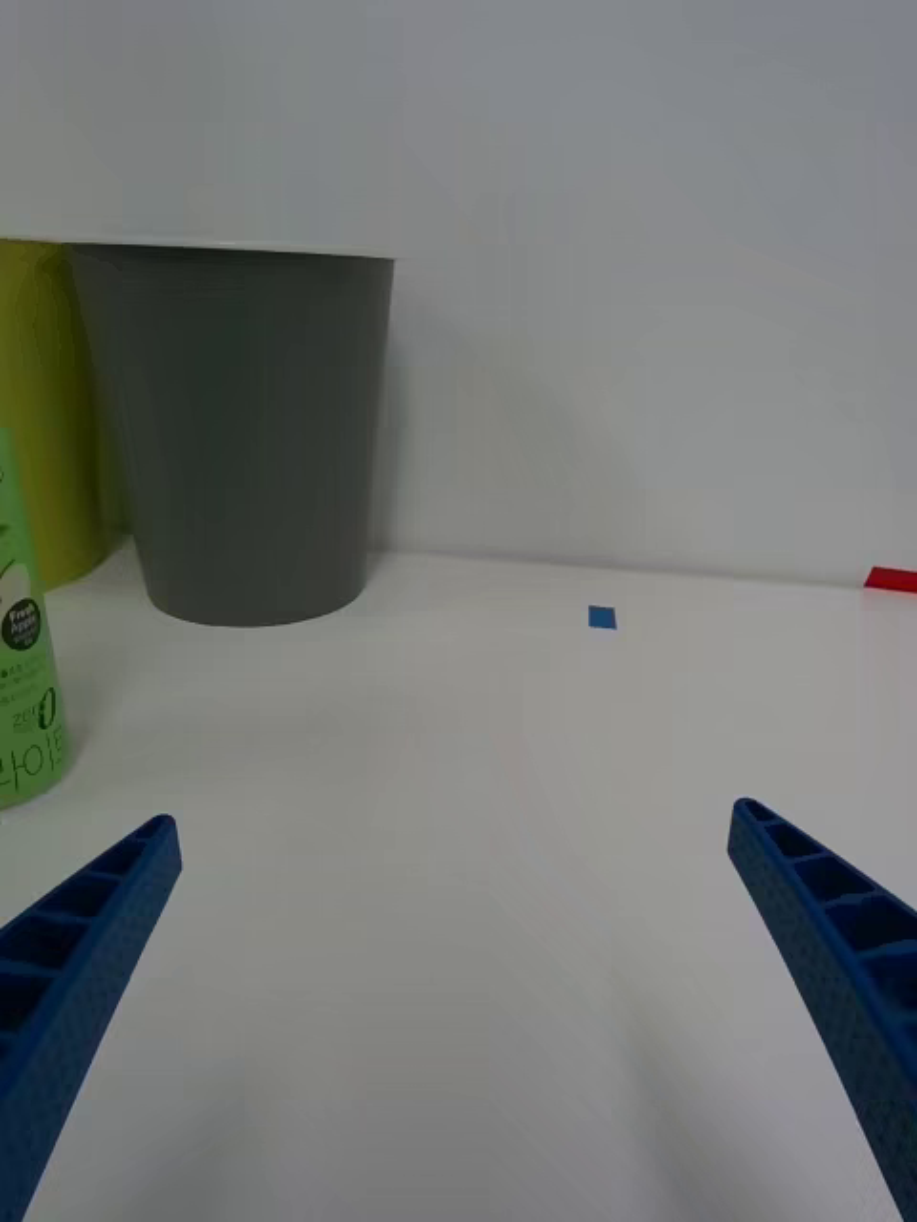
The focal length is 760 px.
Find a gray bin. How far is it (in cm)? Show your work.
Position in the image: (239, 430)
Edge pixels: (213, 626), (230, 248)
Size in the image = √((230 − 213)² + (626 − 248)²) = 378 px
Physical size ≈ 23.0 cm
Depth = focal length × physical size / size in the image = 760 × 23.0 / 378 = 46.2 cm
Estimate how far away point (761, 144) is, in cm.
50.7
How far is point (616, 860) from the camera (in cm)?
31.2
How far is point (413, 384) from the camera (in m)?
0.593
